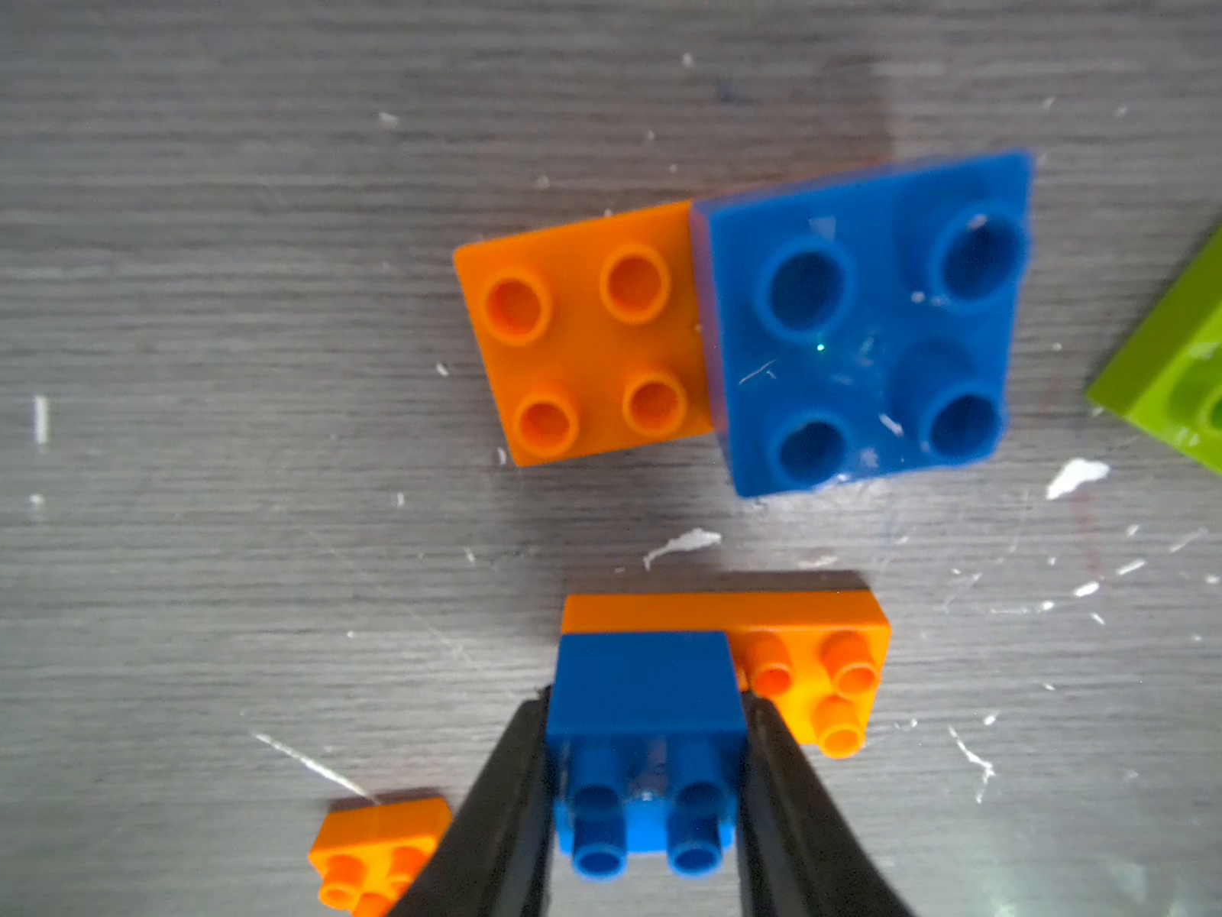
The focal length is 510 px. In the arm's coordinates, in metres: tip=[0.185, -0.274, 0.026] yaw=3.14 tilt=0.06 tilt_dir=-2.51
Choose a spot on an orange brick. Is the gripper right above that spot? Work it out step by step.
Orange brick: at (580, 297)
Going straight down, the gripper lands at: (633, 733)
Gap right in the image ≈ -0.007 m
Gap up in the image ≈ 0.074 m
Image right, in the arm's axes = (cos(yaw), sin(yaw)) = (cos(3.14), sin(3.14)) = (-1.000, 0.002)
Image up, in the arm's axes = (-sin(yaw), cos(yaw)) = (-0.002, -1.000)
Move = gap right × image right + gap up × image up = -0.007 × (-1.000, 0.002) + 0.074 × (-0.002, -1.000) = (0.007, -0.074) m
Target = tip + move = (0.185, -0.274) + (0.007, -0.074) = (0.192, -0.348) m
Distance to move = √(0.007² + (-0.074)²) = 0.074 m
Lined up (within 0.02 m)? 0.074 ≥ 0.02, so no
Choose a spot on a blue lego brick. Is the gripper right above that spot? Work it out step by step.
Blue lego brick: at (646, 714)
Going straight down, the gripper lands at: (633, 733)
Gap right in the image ≈ 0.001 m
Gap up in the image ≈ 0.020 m
Image right, in the arm's axes = (cos(yaw), sin(yaw)) = (cos(3.14), sin(3.14)) = (-1.000, 0.002)
Image up, in the arm's axes = (-sin(yaw), cos(yaw)) = (-0.002, -1.000)
Move = gap right × image right + gap up × image up = 0.001 × (-1.000, 0.002) + 0.020 × (-0.002, -1.000) = (-0.001, -0.020) m
Target = tip + move = (0.185, -0.274) + (-0.001, -0.020) = (0.184, -0.294) m
Distance to move = √((-0.001)² + (-0.020)²) = 0.02002 m
Lined up (within 0.02 m)? 0.02002 ≥ 0.02, so no
